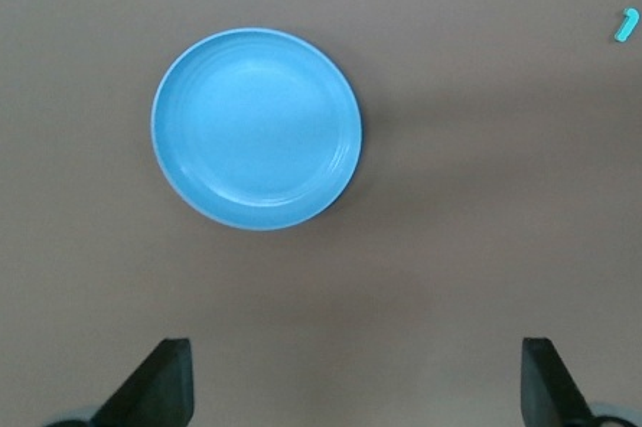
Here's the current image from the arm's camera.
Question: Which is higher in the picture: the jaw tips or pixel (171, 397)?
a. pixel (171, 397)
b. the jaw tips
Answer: b

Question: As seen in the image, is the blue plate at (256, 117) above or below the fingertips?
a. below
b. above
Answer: b

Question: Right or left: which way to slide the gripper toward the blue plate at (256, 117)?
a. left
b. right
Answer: a

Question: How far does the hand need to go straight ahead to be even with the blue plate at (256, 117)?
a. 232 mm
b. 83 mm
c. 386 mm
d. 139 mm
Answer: c

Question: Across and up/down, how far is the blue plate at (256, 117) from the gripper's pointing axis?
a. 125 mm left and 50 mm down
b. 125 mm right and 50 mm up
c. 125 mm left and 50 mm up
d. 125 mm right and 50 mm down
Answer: c

